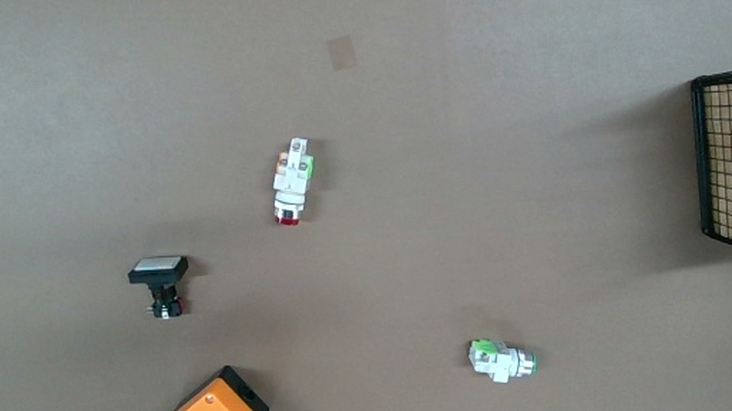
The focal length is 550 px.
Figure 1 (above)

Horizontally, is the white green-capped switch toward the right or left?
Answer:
Right
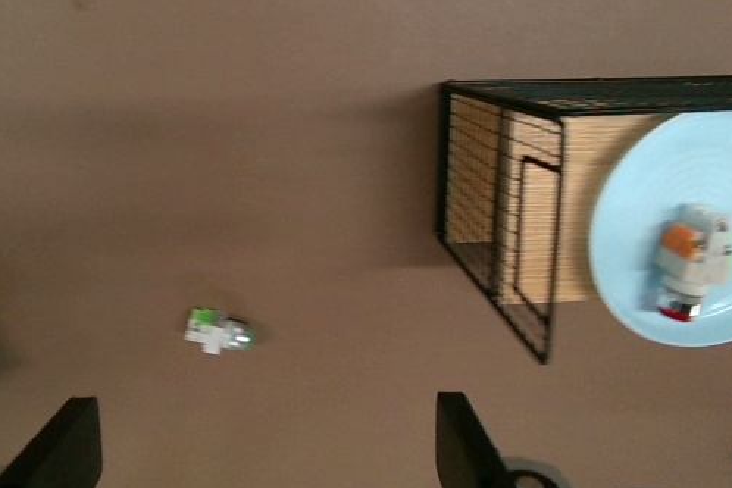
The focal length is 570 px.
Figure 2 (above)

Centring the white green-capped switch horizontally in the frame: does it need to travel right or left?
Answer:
Right
